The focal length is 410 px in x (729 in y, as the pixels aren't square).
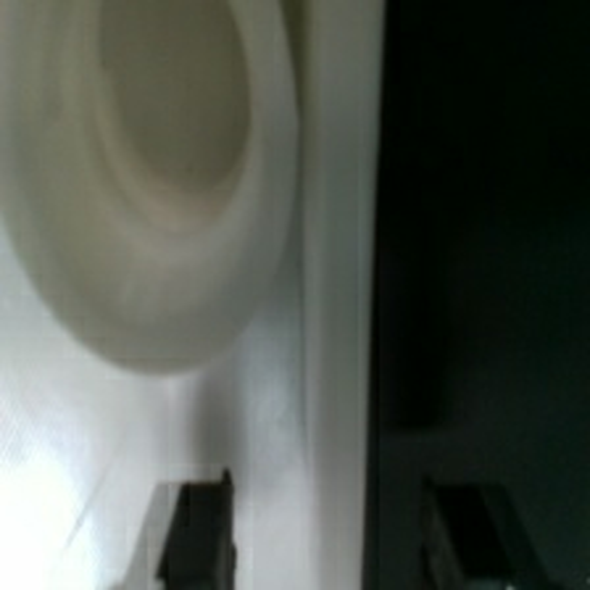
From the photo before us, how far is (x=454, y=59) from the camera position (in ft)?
0.267

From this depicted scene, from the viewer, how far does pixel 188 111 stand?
80 mm

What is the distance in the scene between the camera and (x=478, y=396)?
3.93 inches

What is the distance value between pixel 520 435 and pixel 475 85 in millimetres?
52

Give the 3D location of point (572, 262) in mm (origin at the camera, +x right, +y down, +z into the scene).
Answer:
(61, -4, 93)

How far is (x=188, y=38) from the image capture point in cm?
7.7

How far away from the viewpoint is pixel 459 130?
0.278 ft

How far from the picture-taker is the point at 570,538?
0.112 meters

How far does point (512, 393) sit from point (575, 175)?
3.1cm

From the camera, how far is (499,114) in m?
0.084

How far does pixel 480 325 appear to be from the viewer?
0.095 metres

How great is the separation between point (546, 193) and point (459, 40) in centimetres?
2.8

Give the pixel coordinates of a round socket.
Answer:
[159, 185]

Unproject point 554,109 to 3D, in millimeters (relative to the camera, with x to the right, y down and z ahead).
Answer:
(52, -21, 85)
